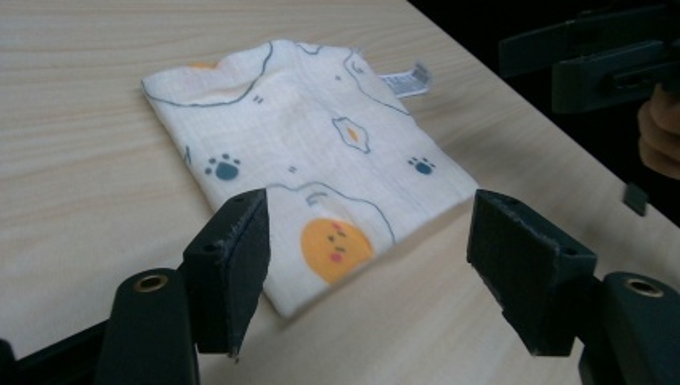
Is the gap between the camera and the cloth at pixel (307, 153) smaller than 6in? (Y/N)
N
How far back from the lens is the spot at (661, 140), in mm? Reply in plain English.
Along the camera's viewing axis, the spot at (661, 140) is 195mm out.
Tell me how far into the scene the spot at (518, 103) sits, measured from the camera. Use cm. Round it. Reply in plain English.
The camera is separated from the spot at (518, 103) by 37cm.
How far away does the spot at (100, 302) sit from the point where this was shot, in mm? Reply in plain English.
The range from the camera to the spot at (100, 302) is 123mm.
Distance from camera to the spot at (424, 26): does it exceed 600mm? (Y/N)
N
